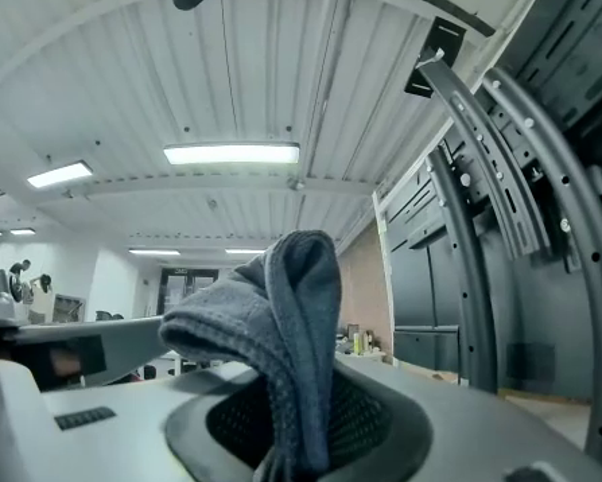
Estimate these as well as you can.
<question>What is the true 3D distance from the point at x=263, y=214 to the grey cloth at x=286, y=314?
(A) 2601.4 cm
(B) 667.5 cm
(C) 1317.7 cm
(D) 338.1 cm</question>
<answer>(D)</answer>
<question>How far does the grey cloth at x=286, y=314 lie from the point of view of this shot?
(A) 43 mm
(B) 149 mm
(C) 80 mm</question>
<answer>(C)</answer>
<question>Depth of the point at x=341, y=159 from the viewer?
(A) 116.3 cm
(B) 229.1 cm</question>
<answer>(B)</answer>
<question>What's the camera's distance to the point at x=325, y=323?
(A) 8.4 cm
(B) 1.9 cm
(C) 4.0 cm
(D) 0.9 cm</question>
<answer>(A)</answer>
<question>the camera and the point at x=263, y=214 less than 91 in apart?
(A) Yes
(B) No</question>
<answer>(B)</answer>
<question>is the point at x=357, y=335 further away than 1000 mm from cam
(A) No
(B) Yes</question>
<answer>(B)</answer>
